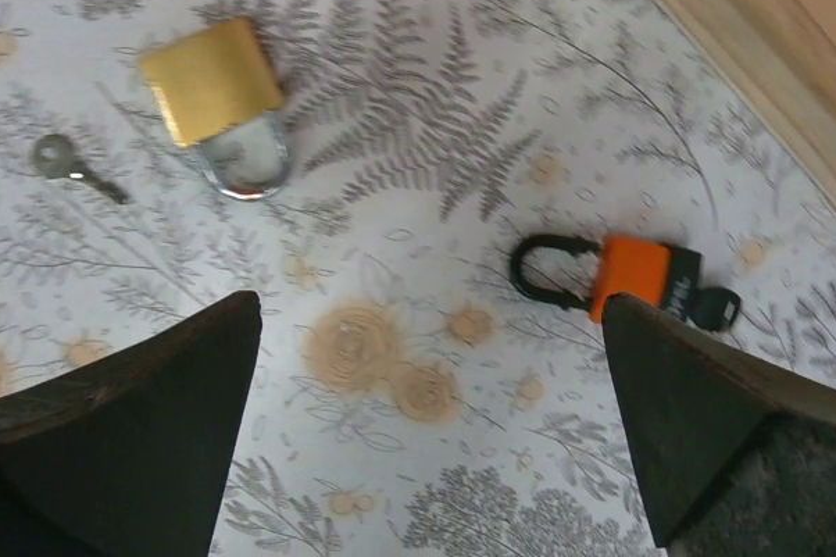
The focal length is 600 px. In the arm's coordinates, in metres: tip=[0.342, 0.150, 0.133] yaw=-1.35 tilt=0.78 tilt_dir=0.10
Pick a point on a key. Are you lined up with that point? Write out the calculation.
Key: pixel (59, 164)
Going straight down, the gripper lands at: (401, 241)
Offset right in the image ≈ -0.146 m
Offset up in the image ≈ 0.037 m
Image right, in the arm's axes = (cos(yaw), sin(yaw)) = (cos(-1.35), sin(-1.35)) = (0.219, -0.976)
Image up, in the arm's axes = (-sin(yaw), cos(yaw)) = (0.976, 0.219)
Move = offset right × image right + offset up × image up = -0.146 × (0.219, -0.976) + 0.037 × (0.976, 0.219) = (0.004, 0.151) m
Goal = tip + move = (0.342, 0.150) + (0.004, 0.151) = (0.346, 0.301) m
Distance to move = √(0.004² + 0.151²) = 0.151 m
Lined up (within 0.02 m)? 0.151 ≥ 0.02, so no
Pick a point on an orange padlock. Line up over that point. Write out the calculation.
Orange padlock: pixel (647, 268)
Going straight down, the gripper lands at: (401, 241)
Offset right in the image ≈ 0.109 m
Offset up in the image ≈ -0.011 m
Image right, in the arm's axes = (cos(yaw), sin(yaw)) = (cos(-1.35), sin(-1.35)) = (0.219, -0.976)
Image up, in the arm's axes = (-sin(yaw), cos(yaw)) = (0.976, 0.219)
Move = offset right × image right + offset up × image up = 0.109 × (0.219, -0.976) + (-0.011) × (0.976, 0.219) = (0.013, -0.109) m
Goal = tip + move = (0.342, 0.150) + (0.013, -0.109) = (0.355, 0.041) m
Distance to move = √(0.013² + (-0.109)²) = 0.110 m
Lined up already (within 0.02 m)? 0.110 ≥ 0.02, so no
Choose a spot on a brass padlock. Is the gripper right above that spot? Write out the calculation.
Brass padlock: pixel (210, 77)
Going straight down, the gripper lands at: (401, 241)
Offset right in the image ≈ -0.077 m
Offset up in the image ≈ 0.071 m
Image right, in the arm's axes = (cos(yaw), sin(yaw)) = (cos(-1.35), sin(-1.35)) = (0.219, -0.976)
Image up, in the arm's axes = (-sin(yaw), cos(yaw)) = (0.976, 0.219)
Move = offset right × image right + offset up × image up = -0.077 × (0.219, -0.976) + 0.071 × (0.976, 0.219) = (0.052, 0.091) m
Goal = tip + move = (0.342, 0.150) + (0.052, 0.091) = (0.394, 0.241) m
Distance to move = √(0.052² + 0.091²) = 0.105 m
Lined up (within 0.02 m)? 0.105 ≥ 0.02, so no
